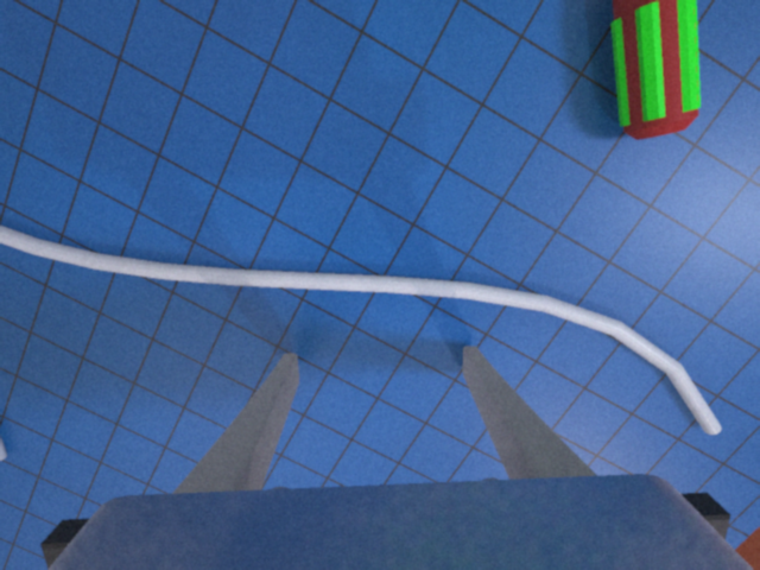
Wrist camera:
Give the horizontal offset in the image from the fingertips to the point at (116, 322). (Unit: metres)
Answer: Around 0.101 metres left.
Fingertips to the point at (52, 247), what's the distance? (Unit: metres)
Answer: 0.124 metres from the fingertips.
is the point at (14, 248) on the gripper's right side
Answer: No
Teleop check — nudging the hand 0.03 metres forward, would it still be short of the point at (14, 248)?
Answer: No
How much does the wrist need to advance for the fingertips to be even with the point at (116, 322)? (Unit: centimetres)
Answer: 1.0 centimetres.
